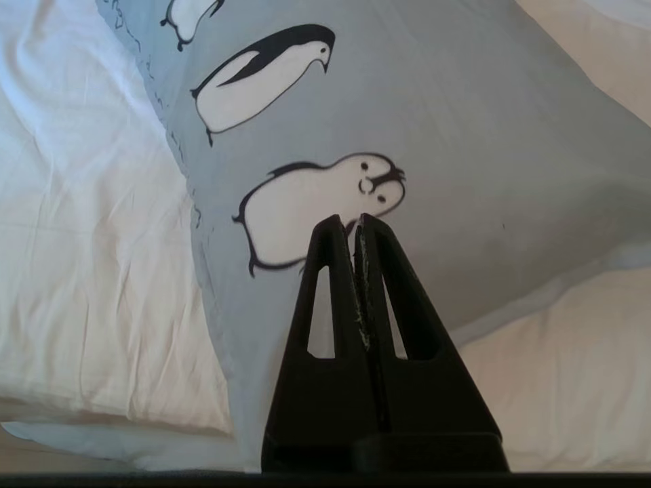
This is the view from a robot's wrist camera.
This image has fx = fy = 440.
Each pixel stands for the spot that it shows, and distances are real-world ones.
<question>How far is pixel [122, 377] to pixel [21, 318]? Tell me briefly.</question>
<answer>Best guess: 0.115 meters.</answer>
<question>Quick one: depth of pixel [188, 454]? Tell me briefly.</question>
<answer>About 0.571 meters.</answer>
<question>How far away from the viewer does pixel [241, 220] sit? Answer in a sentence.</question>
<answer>Its depth is about 0.300 meters.</answer>
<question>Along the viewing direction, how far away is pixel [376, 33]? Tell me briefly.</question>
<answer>Around 0.288 meters.</answer>
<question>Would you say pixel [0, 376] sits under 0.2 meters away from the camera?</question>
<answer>no</answer>
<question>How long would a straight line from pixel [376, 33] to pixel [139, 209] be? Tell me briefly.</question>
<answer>0.281 meters</answer>
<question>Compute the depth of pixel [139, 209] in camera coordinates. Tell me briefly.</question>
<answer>Somewhere near 0.430 meters.</answer>
